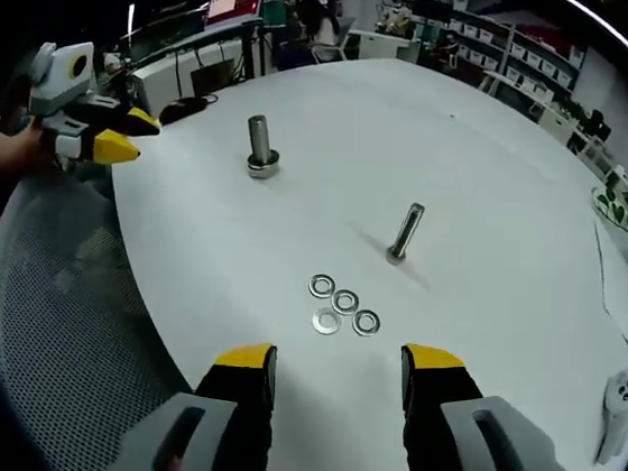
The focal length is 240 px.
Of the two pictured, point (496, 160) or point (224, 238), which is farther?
point (496, 160)

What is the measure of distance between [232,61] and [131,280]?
2302 millimetres

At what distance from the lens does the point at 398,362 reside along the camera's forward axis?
0.14m

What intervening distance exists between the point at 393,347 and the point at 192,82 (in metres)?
2.36

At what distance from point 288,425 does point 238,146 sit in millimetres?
320

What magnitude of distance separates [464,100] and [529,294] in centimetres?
62.8

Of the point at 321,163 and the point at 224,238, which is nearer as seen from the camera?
the point at 224,238

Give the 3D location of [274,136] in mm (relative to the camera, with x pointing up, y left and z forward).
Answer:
(142, 58, 314)

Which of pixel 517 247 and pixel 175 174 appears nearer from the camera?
pixel 517 247

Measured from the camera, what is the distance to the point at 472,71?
296.0 cm

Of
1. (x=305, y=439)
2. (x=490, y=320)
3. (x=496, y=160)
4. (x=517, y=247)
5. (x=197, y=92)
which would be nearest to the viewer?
(x=305, y=439)

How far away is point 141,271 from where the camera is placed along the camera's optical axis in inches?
7.20

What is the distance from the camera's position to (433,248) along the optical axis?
194 mm

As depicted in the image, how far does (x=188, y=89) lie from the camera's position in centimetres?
161.6

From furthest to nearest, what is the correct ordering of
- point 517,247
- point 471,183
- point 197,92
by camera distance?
point 197,92, point 471,183, point 517,247

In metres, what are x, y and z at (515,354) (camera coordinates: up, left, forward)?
(-0.100, -0.169, 0.125)

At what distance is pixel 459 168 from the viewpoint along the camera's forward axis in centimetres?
27.4

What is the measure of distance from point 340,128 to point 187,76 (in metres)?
2.10

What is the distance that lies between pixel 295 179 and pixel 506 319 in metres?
0.25

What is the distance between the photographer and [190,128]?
36.0cm

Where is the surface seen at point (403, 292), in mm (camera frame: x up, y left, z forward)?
(-44, -69, 170)

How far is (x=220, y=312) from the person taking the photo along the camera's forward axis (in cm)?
16.2

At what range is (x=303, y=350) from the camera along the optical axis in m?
0.15
